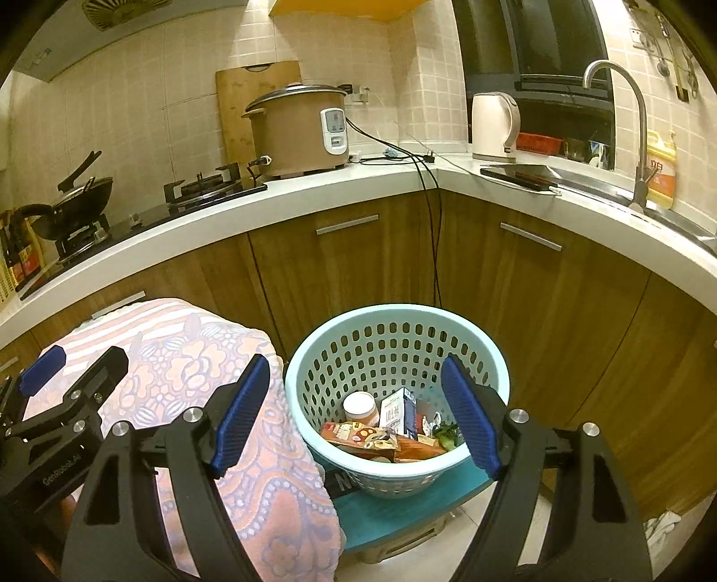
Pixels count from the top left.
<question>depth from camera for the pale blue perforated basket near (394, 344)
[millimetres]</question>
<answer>That's 447 millimetres.</answer>
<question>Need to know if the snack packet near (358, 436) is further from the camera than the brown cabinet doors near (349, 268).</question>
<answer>nope</answer>
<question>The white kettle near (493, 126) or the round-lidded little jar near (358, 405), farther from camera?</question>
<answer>The white kettle is further away.</answer>
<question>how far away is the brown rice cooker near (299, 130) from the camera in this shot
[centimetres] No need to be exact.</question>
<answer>Maybe 56 centimetres.</answer>
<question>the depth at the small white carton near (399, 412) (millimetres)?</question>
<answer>425 millimetres.</answer>
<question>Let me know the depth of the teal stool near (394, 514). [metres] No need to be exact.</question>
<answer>It's about 0.34 metres away.</answer>
